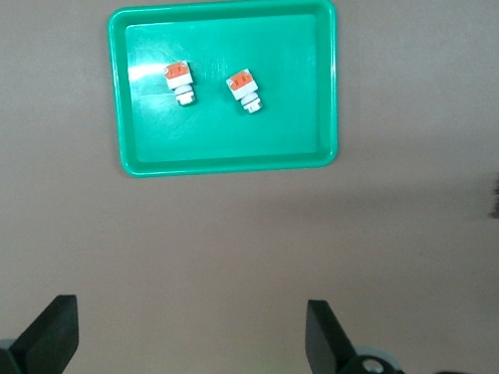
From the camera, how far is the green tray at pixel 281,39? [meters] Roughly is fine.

0.60

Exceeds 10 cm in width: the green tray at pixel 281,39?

yes

